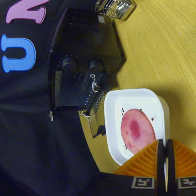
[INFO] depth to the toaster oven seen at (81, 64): 317 mm
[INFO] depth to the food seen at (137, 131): 196 mm
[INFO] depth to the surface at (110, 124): 265 mm
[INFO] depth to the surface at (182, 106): 189 mm
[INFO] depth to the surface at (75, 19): 352 mm
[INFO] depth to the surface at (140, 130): 188 mm
